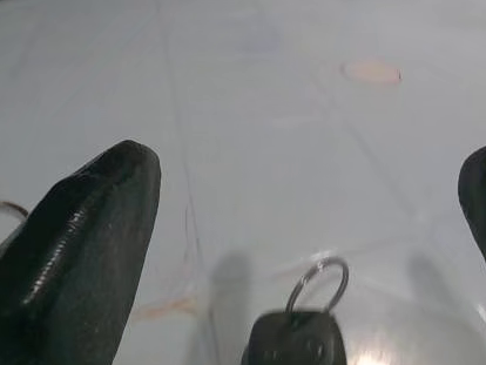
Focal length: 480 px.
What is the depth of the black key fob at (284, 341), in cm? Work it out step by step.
Real size ≈ 3.1 cm
Edge pixels: (248, 341), (343, 341)
Apparent size = 343 - 248 = 95 px
Depth = focal length · real size / apparent size = 480 · 3.1 / 95 = 15.7 cm
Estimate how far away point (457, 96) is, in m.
0.371
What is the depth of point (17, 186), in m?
0.234
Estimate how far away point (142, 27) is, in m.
0.445
